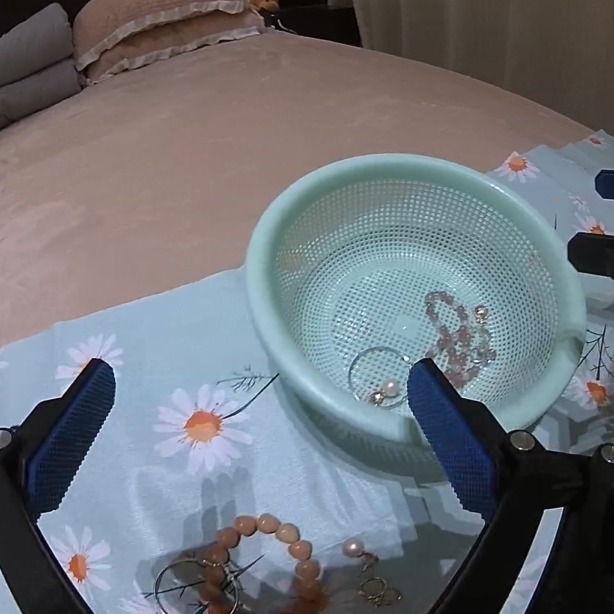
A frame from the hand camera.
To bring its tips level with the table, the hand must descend 4 inches.
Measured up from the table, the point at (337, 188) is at 3 inches.
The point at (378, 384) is 0 inches above the table.
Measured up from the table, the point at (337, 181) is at 3 inches.
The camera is 9 inches above the table.
